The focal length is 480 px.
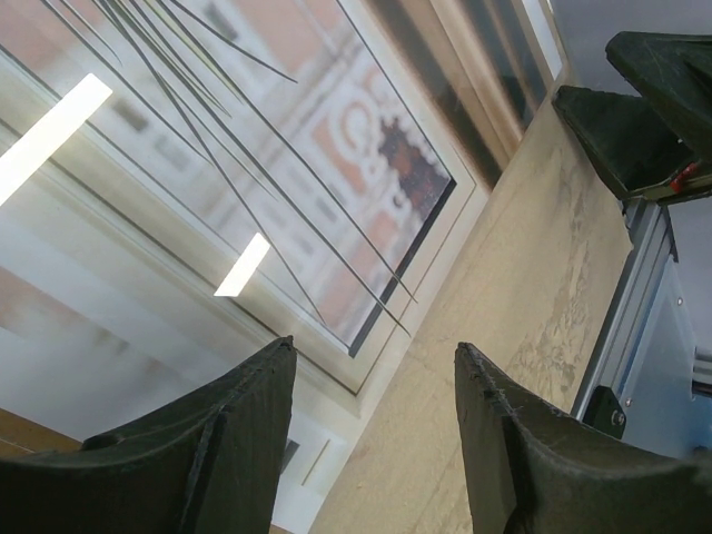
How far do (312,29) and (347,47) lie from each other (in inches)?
0.64

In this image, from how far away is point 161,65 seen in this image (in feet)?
0.469

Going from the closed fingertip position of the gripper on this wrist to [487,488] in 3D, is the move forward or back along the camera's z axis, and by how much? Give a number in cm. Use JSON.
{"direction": "back", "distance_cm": 5.5}

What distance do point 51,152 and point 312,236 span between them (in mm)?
83

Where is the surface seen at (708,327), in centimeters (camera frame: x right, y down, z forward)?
(43.6, 7.5, 54.8)

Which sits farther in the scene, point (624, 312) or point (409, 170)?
point (624, 312)

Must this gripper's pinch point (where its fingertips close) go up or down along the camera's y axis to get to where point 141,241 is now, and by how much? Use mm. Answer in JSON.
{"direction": "up", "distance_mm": 33}

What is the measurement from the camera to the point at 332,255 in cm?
18.9

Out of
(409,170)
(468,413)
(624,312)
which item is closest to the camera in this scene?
(468,413)

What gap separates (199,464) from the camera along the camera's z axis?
0.253 feet

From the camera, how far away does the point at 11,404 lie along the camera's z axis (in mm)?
127

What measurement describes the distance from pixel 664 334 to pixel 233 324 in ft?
1.669

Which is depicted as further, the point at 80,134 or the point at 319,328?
the point at 319,328

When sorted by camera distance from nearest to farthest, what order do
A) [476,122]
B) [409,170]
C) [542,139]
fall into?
[409,170]
[476,122]
[542,139]

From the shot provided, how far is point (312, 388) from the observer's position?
188mm

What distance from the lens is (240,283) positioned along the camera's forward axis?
0.165m

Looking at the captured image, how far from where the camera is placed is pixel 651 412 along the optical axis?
1.601ft

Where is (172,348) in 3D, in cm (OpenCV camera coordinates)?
(-5.6, 2.5, 15.2)

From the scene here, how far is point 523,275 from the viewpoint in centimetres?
29.2

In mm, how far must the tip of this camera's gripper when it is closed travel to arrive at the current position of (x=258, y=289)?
48

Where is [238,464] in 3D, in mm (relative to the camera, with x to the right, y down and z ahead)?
(-23, 39, 96)

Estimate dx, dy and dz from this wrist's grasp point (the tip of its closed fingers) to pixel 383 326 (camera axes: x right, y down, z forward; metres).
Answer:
(0.006, 0.001, 0.062)

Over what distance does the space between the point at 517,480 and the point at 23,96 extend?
0.139m

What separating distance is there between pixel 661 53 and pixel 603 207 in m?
0.166

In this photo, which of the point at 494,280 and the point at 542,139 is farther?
the point at 542,139

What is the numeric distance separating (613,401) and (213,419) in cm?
40.7

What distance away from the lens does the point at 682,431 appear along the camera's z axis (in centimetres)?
58.1
